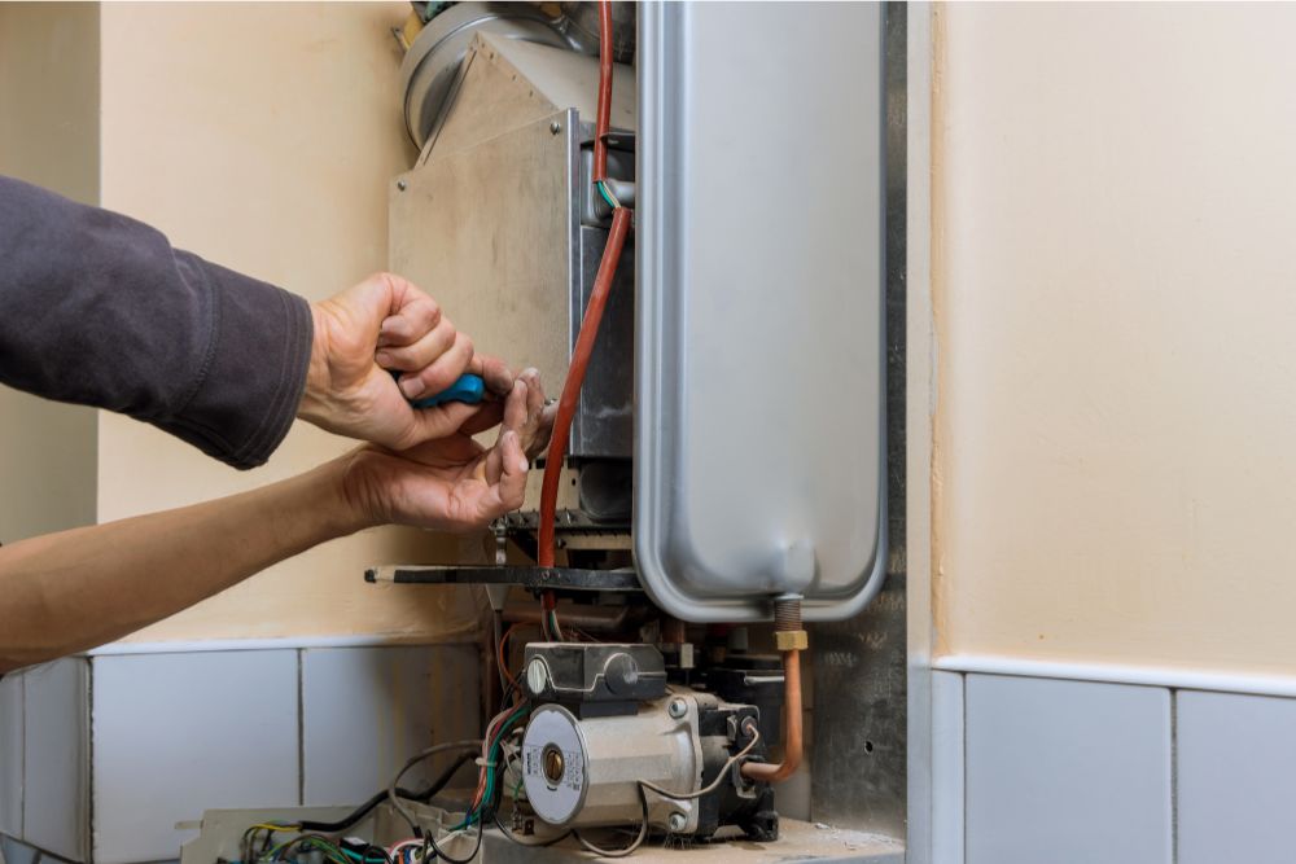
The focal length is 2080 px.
Prompt: what's the real distance the screwdriver at (454, 391) to the black wire at (384, 795)
In m, please.
Response: 0.52 meters

Prompt: will need to grip the electrical wire at (577, 382), how wide is it
In m, please.
Response: 0.01 meters

Prompt: The sweatshirt cuff, length end to end? In m, please.
Response: 0.11 meters

Prompt: Find the depth of the black wire at (384, 795). In m, please.
Response: 1.72 meters

Prompt: Figure out the length of the metal bracket at (507, 575). In m, please.
Response: 0.19 meters

Prompt: what is distance of the electrical wire at (577, 382) to the camera
In m, please.
Response: 1.46 meters

